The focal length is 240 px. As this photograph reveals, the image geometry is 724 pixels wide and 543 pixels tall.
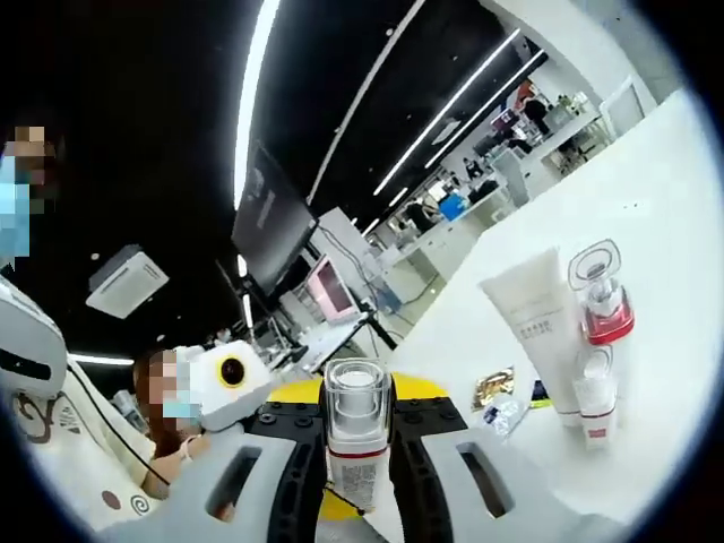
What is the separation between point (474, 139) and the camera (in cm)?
457.7

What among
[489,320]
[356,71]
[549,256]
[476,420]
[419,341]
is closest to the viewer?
[549,256]

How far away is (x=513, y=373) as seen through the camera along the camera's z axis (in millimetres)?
261

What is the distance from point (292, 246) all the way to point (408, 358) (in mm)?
489

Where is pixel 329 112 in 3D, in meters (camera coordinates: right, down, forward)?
(-0.367, -2.053, 2.573)

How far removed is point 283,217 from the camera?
719 millimetres

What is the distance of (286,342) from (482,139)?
18.530ft

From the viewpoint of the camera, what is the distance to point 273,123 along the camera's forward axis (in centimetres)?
220.0

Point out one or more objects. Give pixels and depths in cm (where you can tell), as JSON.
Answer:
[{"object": "bench", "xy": [668, 226]}, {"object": "gold sachet", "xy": [493, 387], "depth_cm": 26.9}, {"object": "red-collared bottle", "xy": [601, 303]}, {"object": "white tube", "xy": [535, 322], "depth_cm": 12.2}]

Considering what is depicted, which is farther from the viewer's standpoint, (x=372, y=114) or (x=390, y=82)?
(x=372, y=114)

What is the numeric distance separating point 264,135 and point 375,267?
279.3 centimetres

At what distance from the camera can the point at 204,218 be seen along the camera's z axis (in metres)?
2.515

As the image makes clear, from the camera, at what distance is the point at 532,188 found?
1.557 metres

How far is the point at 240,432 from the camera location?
13.7 cm

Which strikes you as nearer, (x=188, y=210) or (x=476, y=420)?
(x=476, y=420)

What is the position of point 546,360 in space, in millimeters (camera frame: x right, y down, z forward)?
(133, 62, 122)

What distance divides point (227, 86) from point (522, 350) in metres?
2.352

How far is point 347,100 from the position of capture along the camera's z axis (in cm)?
252.0
